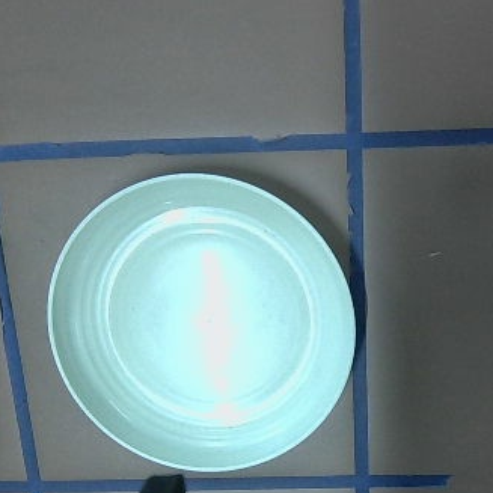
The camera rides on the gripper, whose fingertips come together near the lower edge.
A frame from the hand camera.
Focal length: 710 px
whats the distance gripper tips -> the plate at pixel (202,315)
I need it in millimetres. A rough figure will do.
333 mm
